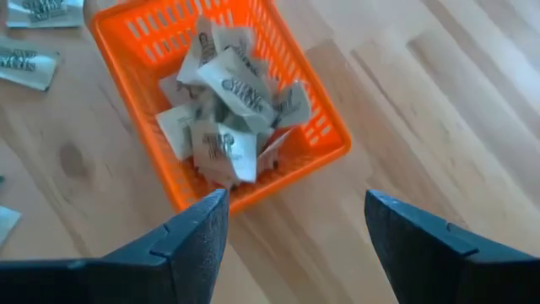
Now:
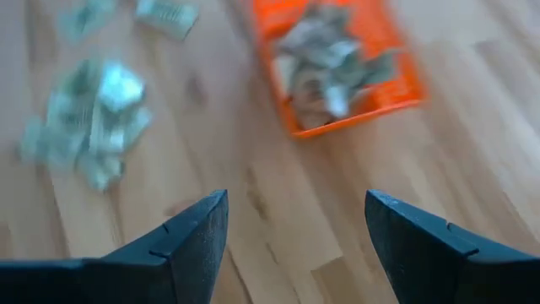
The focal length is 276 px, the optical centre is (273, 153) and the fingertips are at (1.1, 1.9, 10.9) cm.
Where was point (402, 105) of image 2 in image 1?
[332, 155]
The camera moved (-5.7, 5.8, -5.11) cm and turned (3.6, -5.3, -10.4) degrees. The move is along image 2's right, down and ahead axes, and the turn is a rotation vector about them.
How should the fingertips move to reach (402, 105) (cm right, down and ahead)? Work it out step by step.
In image 1: (332, 155)
Lens distortion: small
With the camera's turn undone = (332, 155) rotated by (-3.6, 5.3, 10.4) degrees = (356, 186)
Shift in y = 186 − 105 = 81 px
Pixels from centre = 186 − 153 = 33 px
Depth = (focal length × move down − pixels from centre × move ahead) / shift = (276 × 5.8 − 33 × (-5.11)) / 81 = (1600.8 − (-168.63)) / 81 = 1769.43 / 81 = 21.8 cm
Right of the camera = (x − centre x) × depth / focal length = (402 − 273) × 21.8 / 276 = 10.2 cm
Down from the camera = (y − centre y) × depth / focal length = (105 − 153) × 21.8 / 276 = -3.8 cm
Offset = (right, down, depth) − fingertips = (10.2, -3.8, 21.8) − (1.1, 1.9, 10.9) = (9.1, -5.7, 10.9) cm
Between the fingers? no
